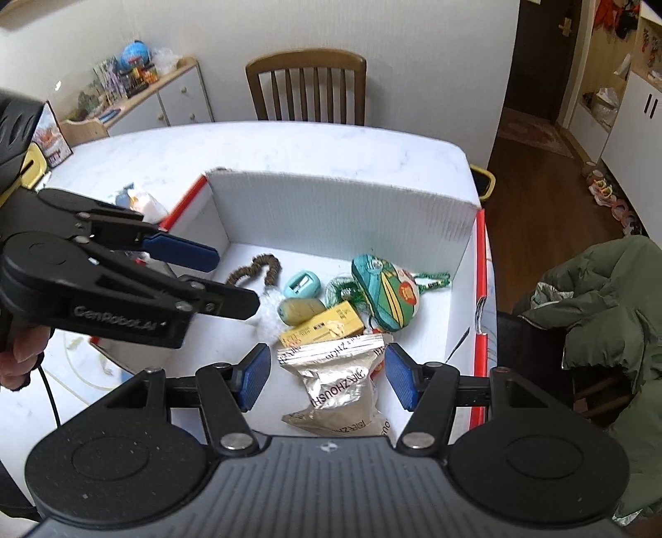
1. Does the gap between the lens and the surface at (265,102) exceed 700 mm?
Yes.
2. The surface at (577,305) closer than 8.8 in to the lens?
No.
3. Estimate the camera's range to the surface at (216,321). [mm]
311 mm.
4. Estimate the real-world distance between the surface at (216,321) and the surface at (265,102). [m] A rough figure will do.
1.05 m.
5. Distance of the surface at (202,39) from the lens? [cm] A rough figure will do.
94 cm.
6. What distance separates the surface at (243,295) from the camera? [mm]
174 mm.
